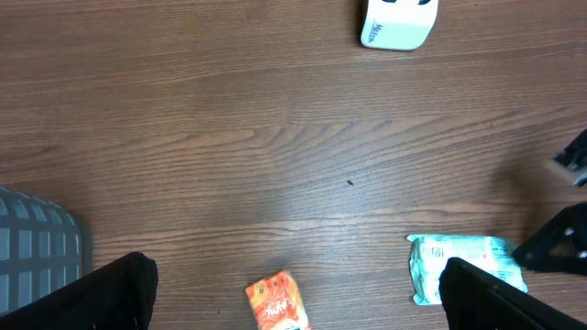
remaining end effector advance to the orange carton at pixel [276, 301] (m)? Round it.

Approx. 0.15 m

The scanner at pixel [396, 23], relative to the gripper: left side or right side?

Right

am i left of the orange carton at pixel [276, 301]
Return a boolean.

False

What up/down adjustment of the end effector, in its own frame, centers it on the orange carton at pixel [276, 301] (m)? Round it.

0.20 m down

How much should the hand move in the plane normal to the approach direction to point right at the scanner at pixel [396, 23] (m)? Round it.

0.13 m right, then 0.07 m up

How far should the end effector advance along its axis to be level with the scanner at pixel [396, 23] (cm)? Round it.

Approx. 36 cm

